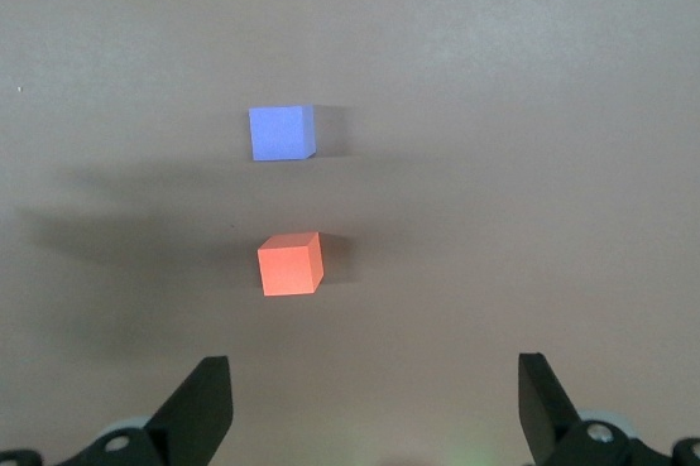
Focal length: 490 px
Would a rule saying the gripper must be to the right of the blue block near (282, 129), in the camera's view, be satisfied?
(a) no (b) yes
b
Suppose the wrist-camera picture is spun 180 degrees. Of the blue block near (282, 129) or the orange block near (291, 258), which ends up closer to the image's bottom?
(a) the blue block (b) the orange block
a
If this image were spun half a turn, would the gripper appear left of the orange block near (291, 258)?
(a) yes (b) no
a
